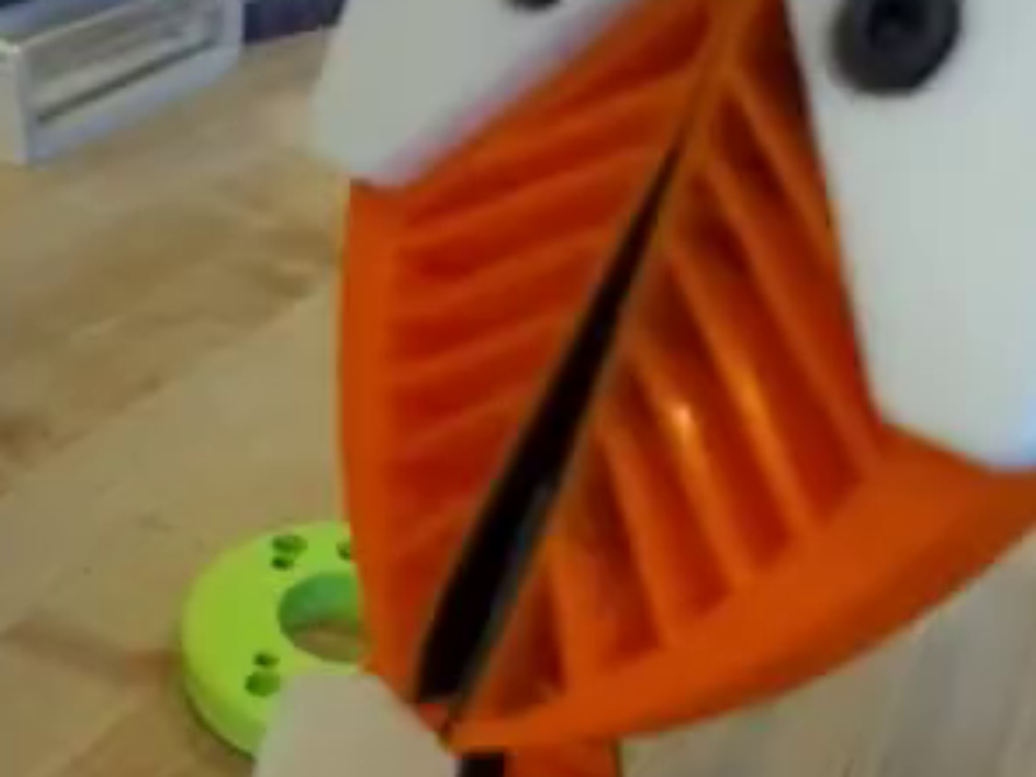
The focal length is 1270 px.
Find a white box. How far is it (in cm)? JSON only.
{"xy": [19, 78], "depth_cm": 53.9}
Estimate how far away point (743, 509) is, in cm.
12.8
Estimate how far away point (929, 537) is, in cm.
11.3
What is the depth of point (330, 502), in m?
0.433
